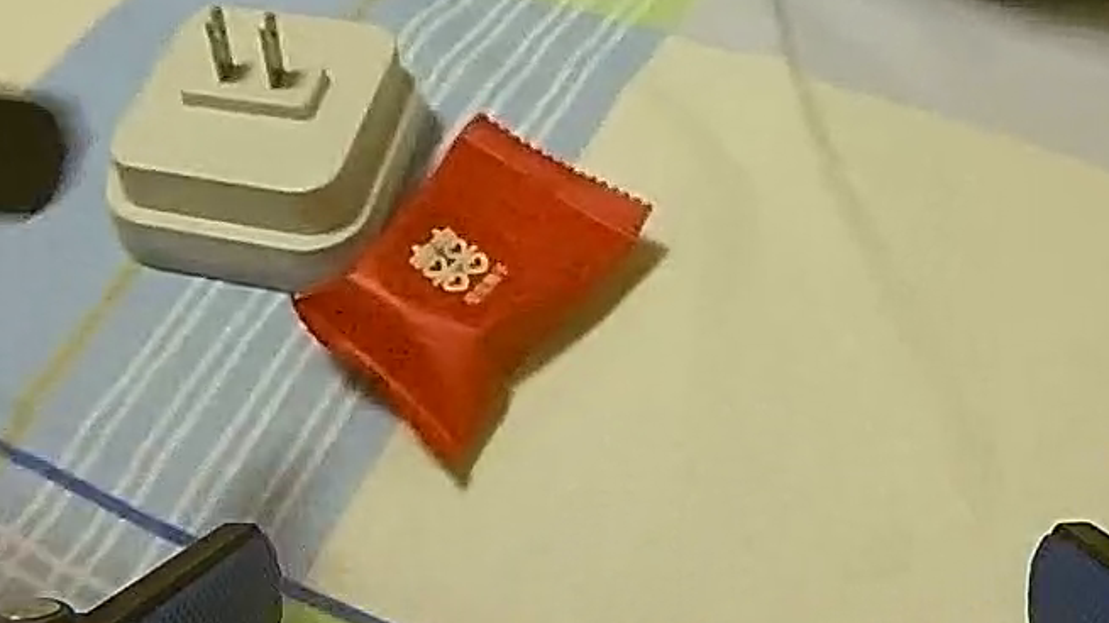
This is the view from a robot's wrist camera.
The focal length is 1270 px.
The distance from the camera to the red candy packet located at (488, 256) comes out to 0.253 m.
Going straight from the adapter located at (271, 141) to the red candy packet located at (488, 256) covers 0.053 m.
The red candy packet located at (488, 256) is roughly 0.040 m across.
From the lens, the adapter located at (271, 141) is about 0.257 m away.
